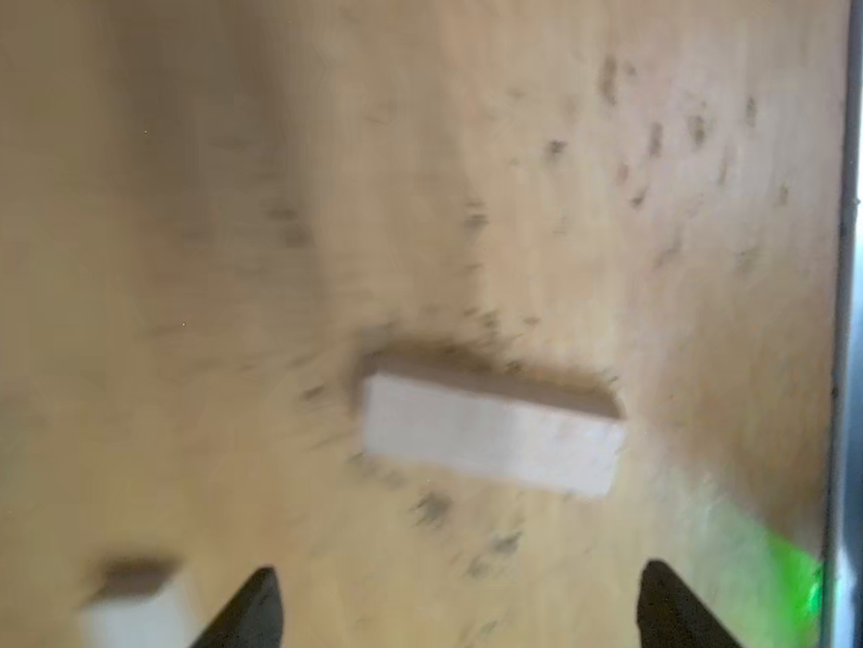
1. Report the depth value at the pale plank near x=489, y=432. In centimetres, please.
about 15.1 centimetres
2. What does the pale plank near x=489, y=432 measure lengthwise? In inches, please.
about 2.9 inches
